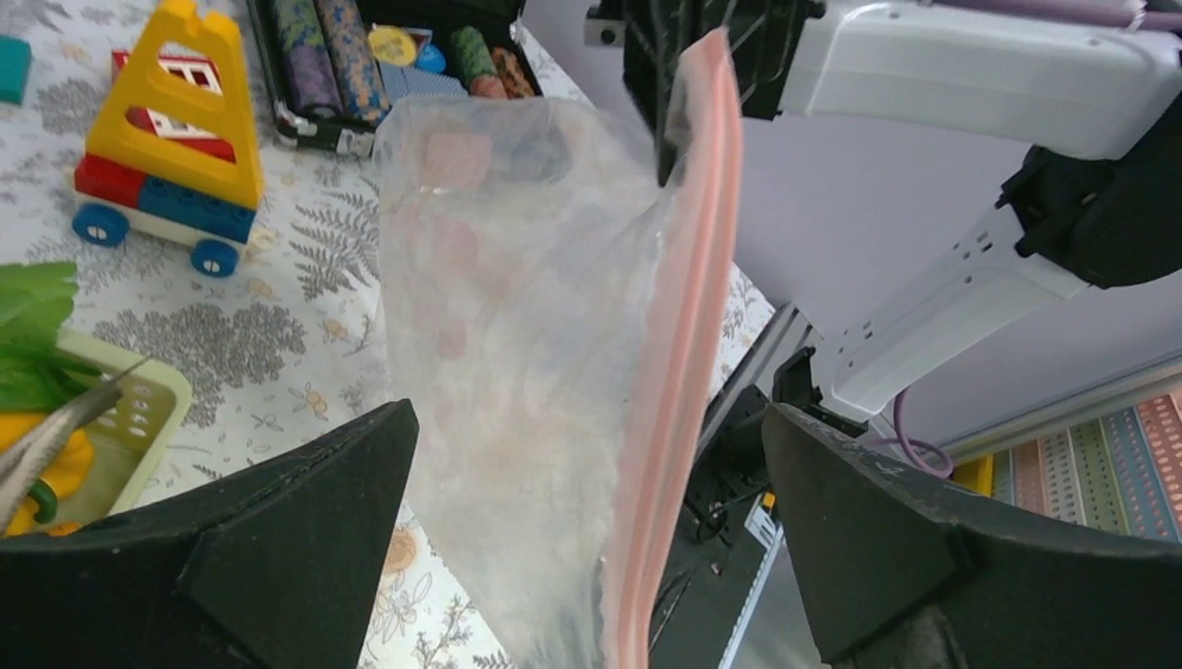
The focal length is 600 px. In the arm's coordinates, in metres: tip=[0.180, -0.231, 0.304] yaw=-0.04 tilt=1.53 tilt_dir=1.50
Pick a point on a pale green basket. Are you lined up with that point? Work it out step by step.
Pale green basket: at (128, 435)
Where the gripper would land if it went straight down: (317, 626)
Offset right in the image: about -0.126 m
Offset up in the image: about 0.081 m
Image right, in the arm's axes = (cos(yaw), sin(yaw)) = (cos(-0.04), sin(-0.04)) = (0.999, -0.040)
Image up, in the arm's axes = (-sin(yaw), cos(yaw)) = (0.040, 0.999)
Move = offset right * image right + offset up * image up = -0.126 * (0.999, -0.040) + 0.081 * (0.040, 0.999) = (-0.123, 0.086) m
Target = tip + move = (0.180, -0.231) + (-0.123, 0.086) = (0.057, -0.145) m
Distance to move = sqrt((-0.123)^2 + 0.086^2) = 0.150 m
Lined up (within 0.02 m)? 0.150 >= 0.02, so no
